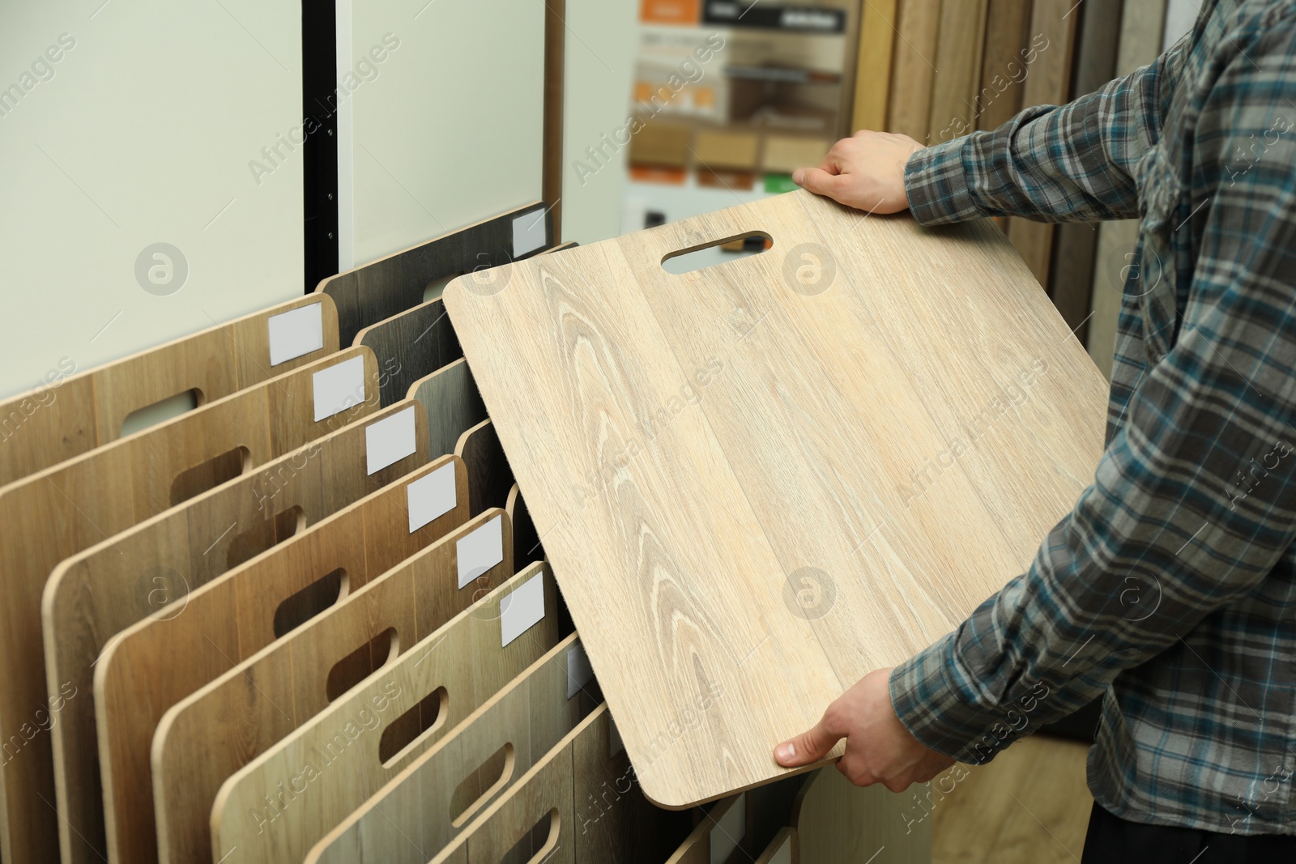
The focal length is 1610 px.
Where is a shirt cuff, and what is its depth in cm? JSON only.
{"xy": [944, 706], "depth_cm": 119.7}
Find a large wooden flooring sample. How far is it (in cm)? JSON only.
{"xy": [777, 461], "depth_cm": 141.8}
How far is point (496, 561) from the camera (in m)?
1.353
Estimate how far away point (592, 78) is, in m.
2.001
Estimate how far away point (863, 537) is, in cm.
137.9
